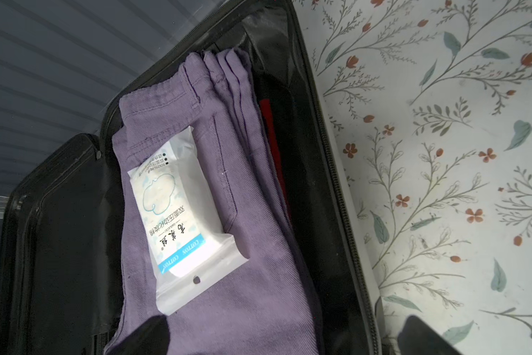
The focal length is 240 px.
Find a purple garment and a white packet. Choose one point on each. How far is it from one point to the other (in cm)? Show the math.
Purple garment: pixel (244, 332), depth ≈ 22.3 cm
White packet: pixel (196, 255), depth ≈ 23.4 cm
Gap in the image plane ≈ 8.1 cm
Depth gap = 23.4 - 22.3 = 1.1 cm
Total distance = sqrt(gap in the image plane^2 + depth gap^2) = sqrt(8.1^2 + 1.1^2) = 8.2 cm
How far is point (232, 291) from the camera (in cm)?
23.4
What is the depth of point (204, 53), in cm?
29.0
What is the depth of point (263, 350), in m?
0.205
